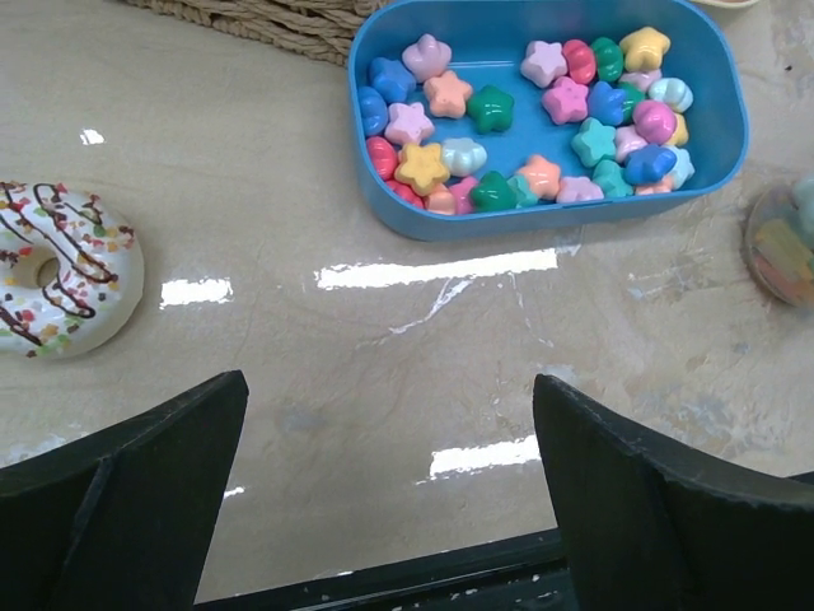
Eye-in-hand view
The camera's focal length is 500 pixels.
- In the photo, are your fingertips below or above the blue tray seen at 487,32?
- below
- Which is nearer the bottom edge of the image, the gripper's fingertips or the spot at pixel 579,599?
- the spot at pixel 579,599
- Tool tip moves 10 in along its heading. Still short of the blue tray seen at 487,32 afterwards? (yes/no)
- no
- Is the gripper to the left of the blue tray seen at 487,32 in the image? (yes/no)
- yes
